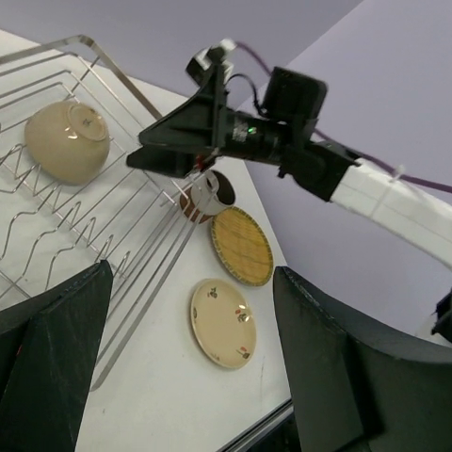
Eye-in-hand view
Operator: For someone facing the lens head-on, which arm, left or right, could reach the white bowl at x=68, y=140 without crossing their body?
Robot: right
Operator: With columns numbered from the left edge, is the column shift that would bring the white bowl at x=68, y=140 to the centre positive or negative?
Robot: positive
